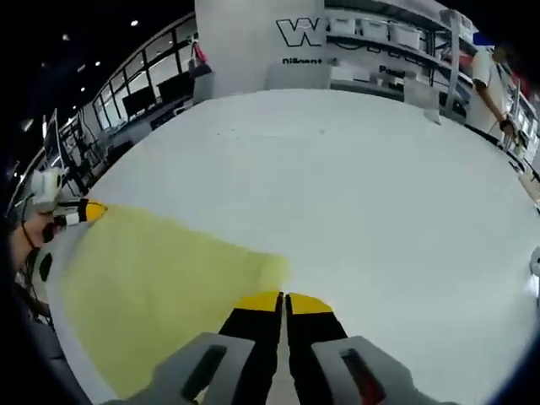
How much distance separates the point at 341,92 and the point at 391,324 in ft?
2.90

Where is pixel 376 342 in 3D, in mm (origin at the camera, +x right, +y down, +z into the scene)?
(71, 96, 89)

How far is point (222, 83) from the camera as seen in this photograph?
6.536 ft

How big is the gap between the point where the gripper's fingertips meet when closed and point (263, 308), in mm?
44

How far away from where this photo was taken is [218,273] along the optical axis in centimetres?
13.8

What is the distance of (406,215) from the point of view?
0.16m

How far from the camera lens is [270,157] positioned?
265 millimetres

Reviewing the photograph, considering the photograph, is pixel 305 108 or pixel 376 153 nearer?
pixel 376 153

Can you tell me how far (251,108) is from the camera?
20.09 inches

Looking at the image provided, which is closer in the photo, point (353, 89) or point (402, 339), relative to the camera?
point (402, 339)

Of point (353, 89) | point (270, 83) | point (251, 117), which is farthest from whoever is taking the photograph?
point (353, 89)

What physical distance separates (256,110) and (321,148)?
0.32 meters

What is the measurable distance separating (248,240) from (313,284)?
0.240 feet

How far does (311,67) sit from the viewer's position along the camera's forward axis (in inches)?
31.96

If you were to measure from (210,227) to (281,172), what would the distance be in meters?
0.12

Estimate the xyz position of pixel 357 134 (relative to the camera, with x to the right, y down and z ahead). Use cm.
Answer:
(15.4, -15.2, 30.6)

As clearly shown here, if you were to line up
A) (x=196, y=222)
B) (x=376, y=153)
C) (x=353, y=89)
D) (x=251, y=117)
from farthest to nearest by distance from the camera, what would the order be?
(x=353, y=89) > (x=251, y=117) > (x=376, y=153) > (x=196, y=222)

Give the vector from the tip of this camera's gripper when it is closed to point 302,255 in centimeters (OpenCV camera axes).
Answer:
(0.8, -1.7, 2.2)

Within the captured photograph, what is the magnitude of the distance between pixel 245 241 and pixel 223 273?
0.04m

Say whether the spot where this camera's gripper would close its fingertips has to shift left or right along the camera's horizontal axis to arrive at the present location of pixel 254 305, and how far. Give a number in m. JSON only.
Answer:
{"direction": "left", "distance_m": 0.026}

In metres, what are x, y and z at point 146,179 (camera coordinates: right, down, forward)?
(-0.269, -0.064, 0.282)

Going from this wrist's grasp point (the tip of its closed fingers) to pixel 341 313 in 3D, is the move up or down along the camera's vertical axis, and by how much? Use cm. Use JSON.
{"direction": "down", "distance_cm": 2.1}

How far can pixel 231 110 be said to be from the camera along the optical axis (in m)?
0.52

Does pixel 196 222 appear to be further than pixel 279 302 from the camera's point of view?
Yes

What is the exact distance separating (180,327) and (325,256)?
13.8cm

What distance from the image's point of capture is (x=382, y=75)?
4.796 feet

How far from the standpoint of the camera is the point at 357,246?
14.8 cm
